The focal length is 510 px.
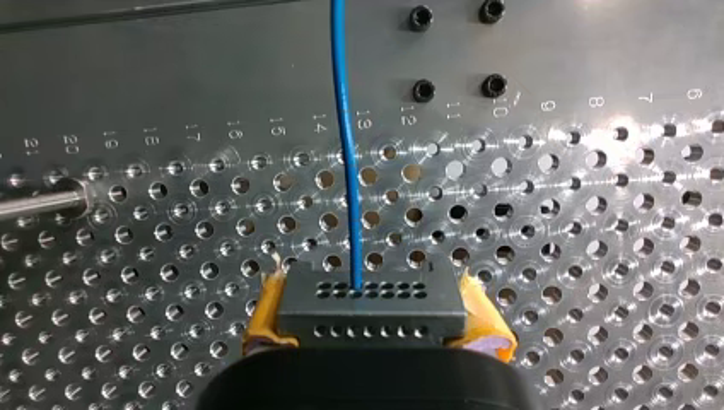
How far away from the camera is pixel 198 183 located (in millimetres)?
243

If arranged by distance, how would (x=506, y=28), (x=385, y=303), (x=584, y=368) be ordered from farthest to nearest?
(x=584, y=368)
(x=506, y=28)
(x=385, y=303)

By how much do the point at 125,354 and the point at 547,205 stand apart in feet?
0.712

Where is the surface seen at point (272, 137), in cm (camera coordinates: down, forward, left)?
(-3.8, 23.6, 4.2)

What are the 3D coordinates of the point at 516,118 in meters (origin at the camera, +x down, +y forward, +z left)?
(-0.044, 0.225, -0.067)

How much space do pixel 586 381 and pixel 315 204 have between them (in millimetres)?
152

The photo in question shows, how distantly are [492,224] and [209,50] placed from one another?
150 mm

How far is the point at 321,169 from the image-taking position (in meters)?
0.236

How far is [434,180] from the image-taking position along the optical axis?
0.233 metres

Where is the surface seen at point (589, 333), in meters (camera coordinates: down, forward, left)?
(0.053, 0.241, -0.105)

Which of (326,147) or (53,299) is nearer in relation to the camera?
(326,147)

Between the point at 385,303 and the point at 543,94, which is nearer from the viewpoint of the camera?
the point at 385,303

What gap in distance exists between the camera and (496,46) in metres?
0.221

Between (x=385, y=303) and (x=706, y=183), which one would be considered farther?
(x=706, y=183)

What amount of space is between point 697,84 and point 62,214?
29.3 cm

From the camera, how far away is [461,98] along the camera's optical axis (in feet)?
0.741

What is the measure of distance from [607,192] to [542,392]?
9.8 centimetres

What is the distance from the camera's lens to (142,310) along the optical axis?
255mm

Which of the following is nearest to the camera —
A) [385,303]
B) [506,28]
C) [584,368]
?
[385,303]

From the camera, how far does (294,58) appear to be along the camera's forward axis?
229mm

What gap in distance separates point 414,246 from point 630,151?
10.3 cm

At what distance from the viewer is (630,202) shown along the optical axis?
0.227 meters

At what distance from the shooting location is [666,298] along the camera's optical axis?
23.2 cm
